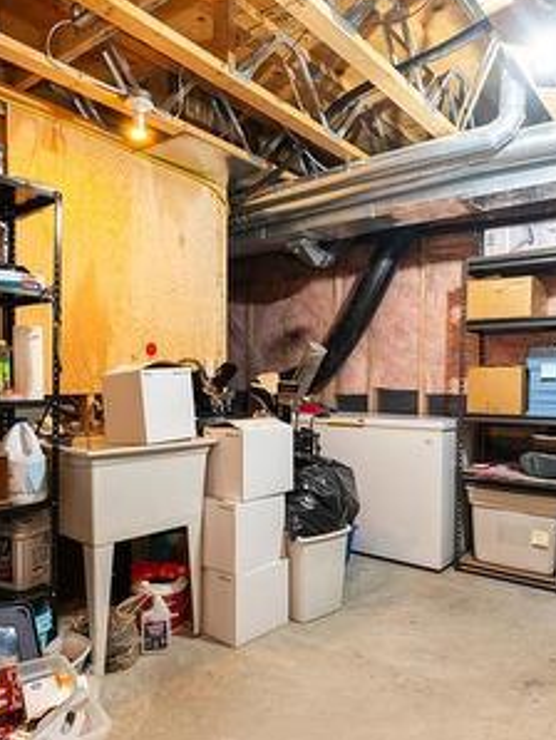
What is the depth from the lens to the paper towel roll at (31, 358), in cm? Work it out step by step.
Opposite edges: (28, 325), (30, 400)
True size across the line of sight ≈ 25.9 cm
Apparent size = √((30 − 28)² + (400 − 325)²) = 75 px
Focal length ≈ 570 px
Distance from the camera = focal length × true size / apparent size = 570 × 25.9 / 75 = 196.8 cm
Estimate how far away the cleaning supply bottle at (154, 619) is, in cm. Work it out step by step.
Opposite edges: (155, 592), (155, 652)
True size across the line of sight ≈ 23.1 cm
Apparent size = 652 − 592 = 60 px
Distance from the camera = focal length × true size / apparent size = 570 × 23.1 / 60 = 219.4 cm
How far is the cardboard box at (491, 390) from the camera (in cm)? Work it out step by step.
Opposite edges: (464, 390), (525, 390)
True size across the line of sight ≈ 33.2 cm
Apparent size = 525 − 464 = 61 px
Distance from the camera = focal length × true size / apparent size = 570 × 33.2 / 61 = 310.2 cm
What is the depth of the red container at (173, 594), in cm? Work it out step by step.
Opposite edges: (175, 560), (176, 631)
True size across the line of sight ≈ 30.7 cm
Apparent size = √((176 − 175)² + (631 − 560)²) = 71 px
Distance from the camera = focal length × true size / apparent size = 570 × 30.7 / 71 = 246.5 cm
